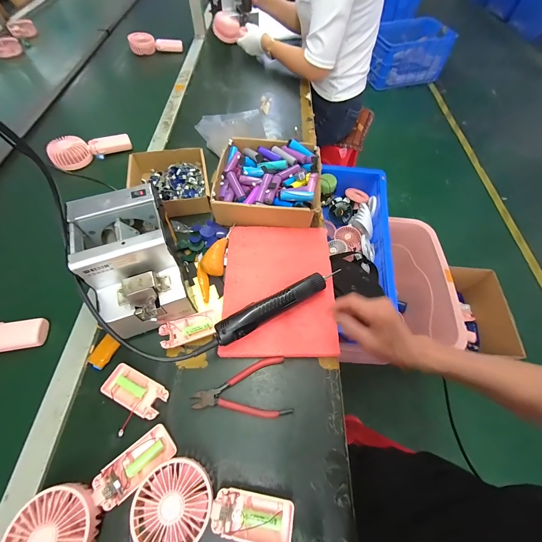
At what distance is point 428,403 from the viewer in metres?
0.993

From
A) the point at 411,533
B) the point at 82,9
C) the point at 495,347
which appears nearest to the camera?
the point at 411,533

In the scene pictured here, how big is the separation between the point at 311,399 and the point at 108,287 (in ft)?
1.160

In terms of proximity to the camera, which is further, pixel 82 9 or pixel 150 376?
pixel 82 9

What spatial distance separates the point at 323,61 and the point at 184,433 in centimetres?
95.5

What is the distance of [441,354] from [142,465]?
0.419 metres

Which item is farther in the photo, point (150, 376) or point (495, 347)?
point (495, 347)

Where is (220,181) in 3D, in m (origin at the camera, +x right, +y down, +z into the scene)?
(-0.108, -0.192, 0.559)

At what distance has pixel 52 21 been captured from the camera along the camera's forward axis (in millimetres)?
1171

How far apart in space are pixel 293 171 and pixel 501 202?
1402 millimetres

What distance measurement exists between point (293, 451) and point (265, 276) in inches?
10.78

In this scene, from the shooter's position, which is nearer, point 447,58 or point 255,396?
point 255,396

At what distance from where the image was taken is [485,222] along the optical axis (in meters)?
1.421

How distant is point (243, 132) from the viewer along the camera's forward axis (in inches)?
26.51

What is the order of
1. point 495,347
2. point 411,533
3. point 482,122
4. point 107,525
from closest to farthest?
point 107,525, point 411,533, point 495,347, point 482,122

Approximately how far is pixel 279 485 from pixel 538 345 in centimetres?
140.2

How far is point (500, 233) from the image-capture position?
53.12 inches

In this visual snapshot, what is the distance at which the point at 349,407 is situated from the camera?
1141 mm

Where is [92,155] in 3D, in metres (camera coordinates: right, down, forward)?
(-0.439, -0.284, 0.641)

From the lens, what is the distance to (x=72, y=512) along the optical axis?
304mm

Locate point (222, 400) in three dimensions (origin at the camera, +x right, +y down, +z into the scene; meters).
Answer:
(-0.072, 0.192, 0.384)

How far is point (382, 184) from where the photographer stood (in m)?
0.853

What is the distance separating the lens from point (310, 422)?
381mm
